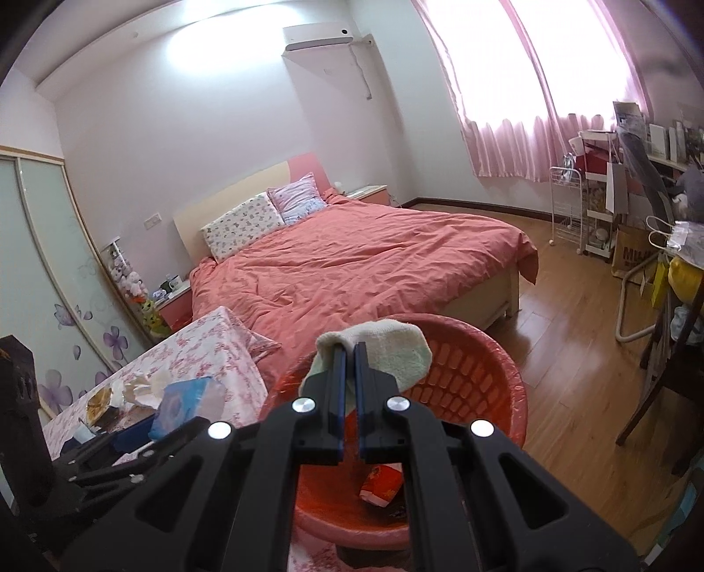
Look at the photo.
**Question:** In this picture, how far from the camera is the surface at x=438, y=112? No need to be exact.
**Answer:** 222 cm

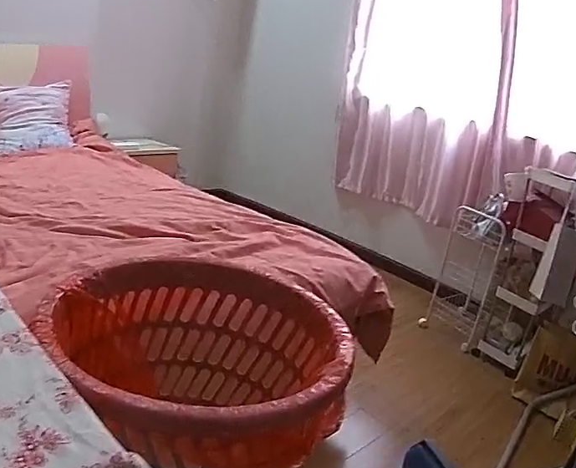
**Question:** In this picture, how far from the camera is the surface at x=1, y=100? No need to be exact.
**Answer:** 224 cm

